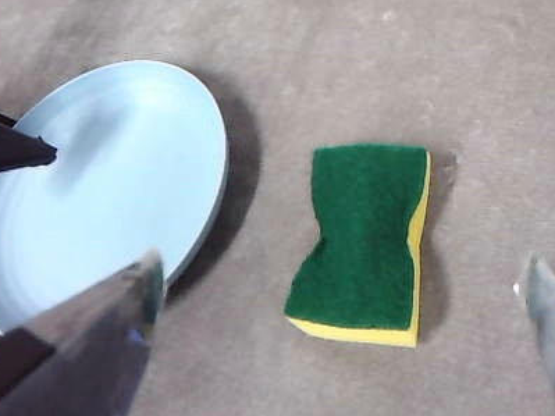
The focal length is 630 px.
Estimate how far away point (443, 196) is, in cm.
35.6
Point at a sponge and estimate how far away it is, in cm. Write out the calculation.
Location: (363, 240)
Edge pixels: (350, 340), (368, 144)
Apparent size = sqrt((368 - 350)^2 + (340 - 144)^2) = 197 px
True size ≈ 10.6 cm
Depth = focal length * true size / apparent size = 630 * 10.6 / 197 = 33.9 cm
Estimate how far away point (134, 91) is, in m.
0.466
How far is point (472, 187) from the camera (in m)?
0.353
